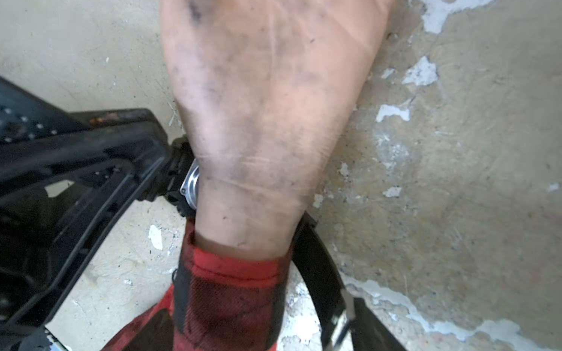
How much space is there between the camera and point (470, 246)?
133 millimetres

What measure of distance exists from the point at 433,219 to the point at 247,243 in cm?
9.8

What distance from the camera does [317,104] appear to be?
0.10 metres

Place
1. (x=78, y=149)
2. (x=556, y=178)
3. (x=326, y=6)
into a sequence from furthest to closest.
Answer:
(x=556, y=178)
(x=326, y=6)
(x=78, y=149)

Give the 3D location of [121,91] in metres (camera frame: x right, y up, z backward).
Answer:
(-0.126, 0.062, -0.189)

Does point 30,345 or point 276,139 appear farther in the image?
point 30,345

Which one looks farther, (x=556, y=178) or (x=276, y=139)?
(x=556, y=178)

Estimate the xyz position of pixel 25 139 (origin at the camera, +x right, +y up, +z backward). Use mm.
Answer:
(-75, 10, -67)

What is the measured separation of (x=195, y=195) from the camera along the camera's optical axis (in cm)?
11.8

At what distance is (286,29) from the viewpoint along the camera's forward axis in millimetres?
94

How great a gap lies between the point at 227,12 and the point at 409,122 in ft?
0.34

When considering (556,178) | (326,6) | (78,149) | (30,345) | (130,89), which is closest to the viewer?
(78,149)

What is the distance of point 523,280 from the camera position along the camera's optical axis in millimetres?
128

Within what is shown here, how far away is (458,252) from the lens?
0.13 meters

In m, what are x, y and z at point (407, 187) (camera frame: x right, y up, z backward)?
(0.066, -0.006, -0.140)

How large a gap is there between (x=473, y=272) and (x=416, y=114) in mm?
79

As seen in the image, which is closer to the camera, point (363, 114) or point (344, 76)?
point (344, 76)

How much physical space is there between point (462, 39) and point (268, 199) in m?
0.12

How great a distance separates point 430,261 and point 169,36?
153mm

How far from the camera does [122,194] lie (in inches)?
3.34

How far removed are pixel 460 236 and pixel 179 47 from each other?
0.15 meters

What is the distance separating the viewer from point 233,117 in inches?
3.69

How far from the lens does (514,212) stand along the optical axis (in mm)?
129
